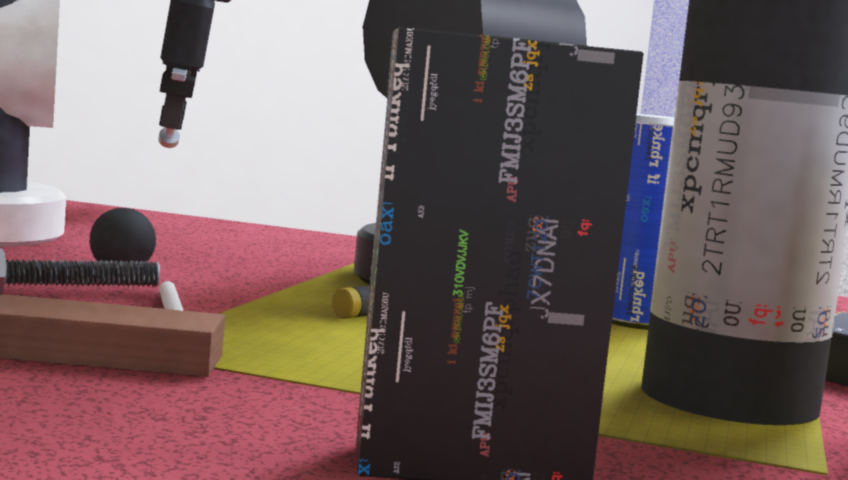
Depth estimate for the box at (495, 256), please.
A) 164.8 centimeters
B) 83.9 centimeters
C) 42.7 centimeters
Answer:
C
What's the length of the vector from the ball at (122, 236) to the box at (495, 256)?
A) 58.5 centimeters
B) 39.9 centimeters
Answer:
B
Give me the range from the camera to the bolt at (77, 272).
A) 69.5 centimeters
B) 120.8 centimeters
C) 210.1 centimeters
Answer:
A
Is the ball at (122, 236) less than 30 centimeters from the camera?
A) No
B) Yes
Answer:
A
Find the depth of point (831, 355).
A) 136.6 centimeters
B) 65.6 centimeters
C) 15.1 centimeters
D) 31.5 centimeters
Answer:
B
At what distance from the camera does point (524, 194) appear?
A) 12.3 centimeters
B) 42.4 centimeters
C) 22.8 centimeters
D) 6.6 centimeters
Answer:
B
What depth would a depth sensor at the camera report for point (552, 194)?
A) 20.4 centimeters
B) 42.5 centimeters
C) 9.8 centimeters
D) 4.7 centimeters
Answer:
B
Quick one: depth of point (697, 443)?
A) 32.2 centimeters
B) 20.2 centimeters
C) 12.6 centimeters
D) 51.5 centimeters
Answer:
D
